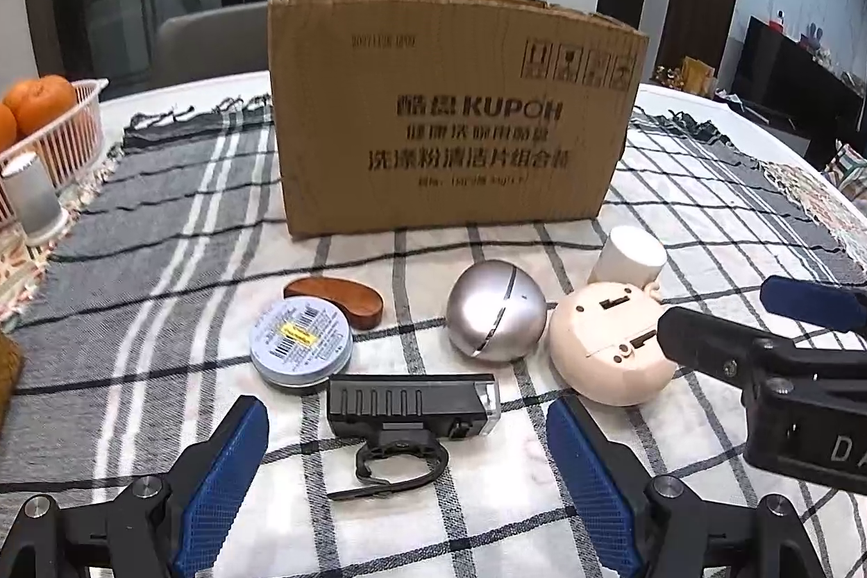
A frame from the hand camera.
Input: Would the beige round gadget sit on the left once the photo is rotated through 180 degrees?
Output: yes
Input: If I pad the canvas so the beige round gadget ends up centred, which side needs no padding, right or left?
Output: left
